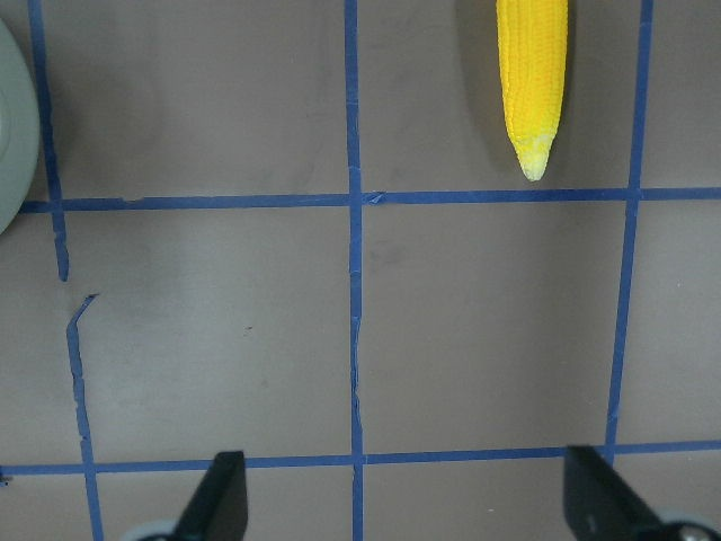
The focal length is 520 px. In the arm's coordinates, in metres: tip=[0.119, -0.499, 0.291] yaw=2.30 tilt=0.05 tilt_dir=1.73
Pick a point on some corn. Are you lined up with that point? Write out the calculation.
Corn: pixel (532, 25)
Going straight down, the gripper lands at: (363, 294)
Gap right in the image ≈ 0.123 m
Gap up in the image ≈ 0.200 m
Image right, in the arm's axes = (cos(yaw), sin(yaw)) = (cos(2.30), sin(2.30)) = (-0.666, 0.746)
Image up, in the arm's axes = (-sin(yaw), cos(yaw)) = (-0.746, -0.666)
Move = gap right × image right + gap up × image up = 0.123 × (-0.666, 0.746) + 0.200 × (-0.746, -0.666) = (-0.231, -0.041) m
New position = tip + move = (0.119, -0.499) + (-0.231, -0.041) = (-0.112, -0.540) m
Distance to move = √((-0.231)² + (-0.041)²) = 0.235 m
Lined up (within 0.02 m)? 0.235 ≥ 0.02, so no
